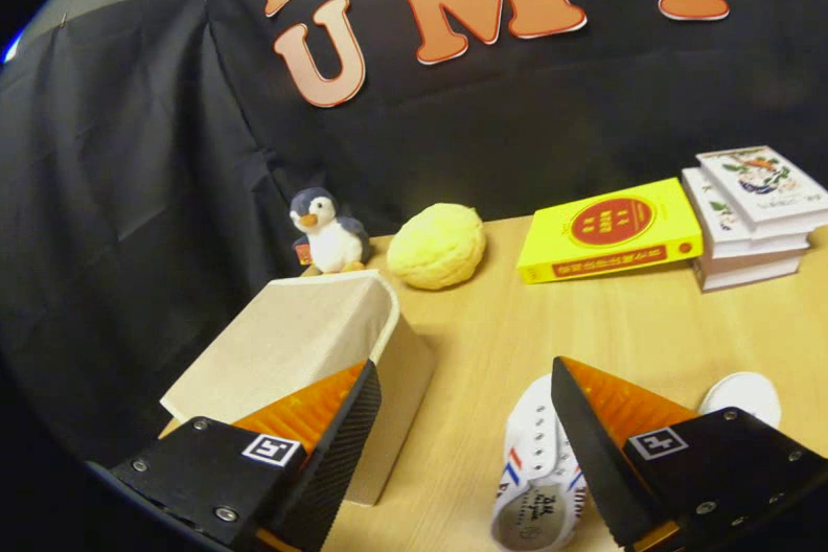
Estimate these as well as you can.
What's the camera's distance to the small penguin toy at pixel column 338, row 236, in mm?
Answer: around 668 mm
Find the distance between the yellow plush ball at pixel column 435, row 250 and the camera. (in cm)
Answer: around 51 cm
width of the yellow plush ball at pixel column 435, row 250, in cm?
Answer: around 15 cm
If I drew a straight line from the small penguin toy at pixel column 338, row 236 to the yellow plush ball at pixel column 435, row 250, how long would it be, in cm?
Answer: around 26 cm
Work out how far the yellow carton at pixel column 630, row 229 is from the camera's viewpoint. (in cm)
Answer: around 44 cm
